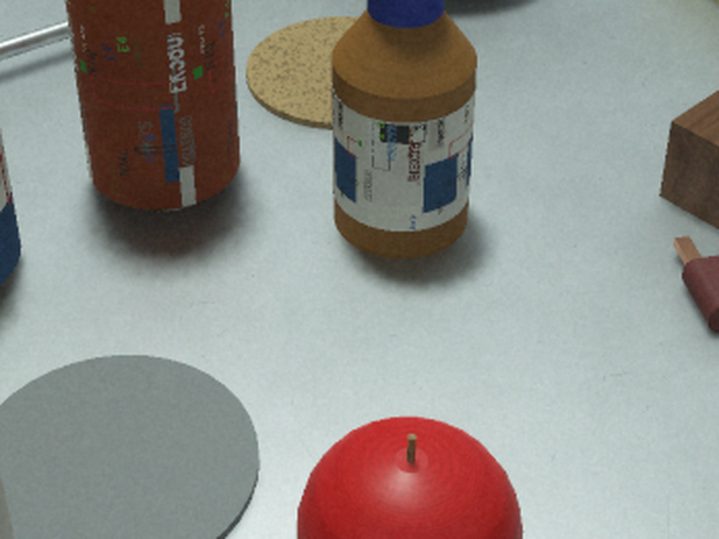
The distance from the camera to the jar at (149, 17) comes out to 22.2 inches.
From the lens, the coaster at (122, 469) is about 20.7 inches away.
Straight-line distance, the jar at (149, 17) to point (29, 67): 6.9 inches.
Looking through the camera, point (116, 197) is about 24.8 inches away.
